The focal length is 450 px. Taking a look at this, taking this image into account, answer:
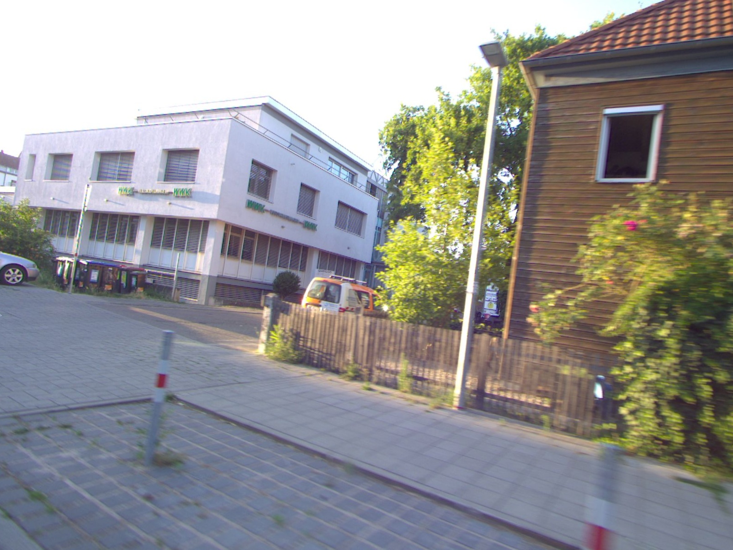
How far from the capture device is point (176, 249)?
80.8 feet

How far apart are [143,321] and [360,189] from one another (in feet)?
84.1

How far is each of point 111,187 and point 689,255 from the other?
93.9 ft

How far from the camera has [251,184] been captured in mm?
24615

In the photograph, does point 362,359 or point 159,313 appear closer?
point 362,359

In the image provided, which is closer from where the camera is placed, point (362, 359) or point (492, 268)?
point (362, 359)

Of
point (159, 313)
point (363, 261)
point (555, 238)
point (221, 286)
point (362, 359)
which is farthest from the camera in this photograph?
point (363, 261)

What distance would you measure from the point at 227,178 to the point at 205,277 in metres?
4.81

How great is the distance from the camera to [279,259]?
89.4 feet

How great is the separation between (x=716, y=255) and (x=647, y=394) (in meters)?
1.62

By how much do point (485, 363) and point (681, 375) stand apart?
2239 mm

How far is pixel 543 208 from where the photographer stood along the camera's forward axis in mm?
8400

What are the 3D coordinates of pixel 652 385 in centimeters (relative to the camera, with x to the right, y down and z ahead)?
(320, 119, 490)

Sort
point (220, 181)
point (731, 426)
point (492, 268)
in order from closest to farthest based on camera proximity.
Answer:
point (731, 426) < point (492, 268) < point (220, 181)

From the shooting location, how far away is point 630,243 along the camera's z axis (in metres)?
5.33

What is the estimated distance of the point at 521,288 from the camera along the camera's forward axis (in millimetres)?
8469

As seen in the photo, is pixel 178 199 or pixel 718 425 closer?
pixel 718 425

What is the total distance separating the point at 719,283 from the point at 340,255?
27.7m

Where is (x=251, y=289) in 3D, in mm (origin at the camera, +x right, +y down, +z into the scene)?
(-6419, 823, 25625)

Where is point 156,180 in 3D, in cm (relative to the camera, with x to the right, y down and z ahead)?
(-1115, -481, 2467)

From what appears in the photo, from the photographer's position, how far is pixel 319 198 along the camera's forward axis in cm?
2876

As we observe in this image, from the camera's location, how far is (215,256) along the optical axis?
22652 mm

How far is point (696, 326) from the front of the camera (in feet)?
16.2
